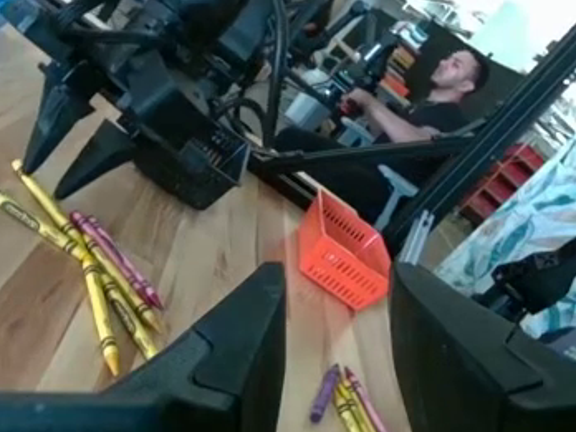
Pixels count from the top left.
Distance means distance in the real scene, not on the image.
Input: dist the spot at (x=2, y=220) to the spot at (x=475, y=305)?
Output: 349 millimetres.
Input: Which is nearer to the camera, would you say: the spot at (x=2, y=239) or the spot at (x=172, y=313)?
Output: The spot at (x=2, y=239).
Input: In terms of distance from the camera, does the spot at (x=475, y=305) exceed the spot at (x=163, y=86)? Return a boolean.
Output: False
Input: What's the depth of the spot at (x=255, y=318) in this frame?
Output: 77 millimetres.
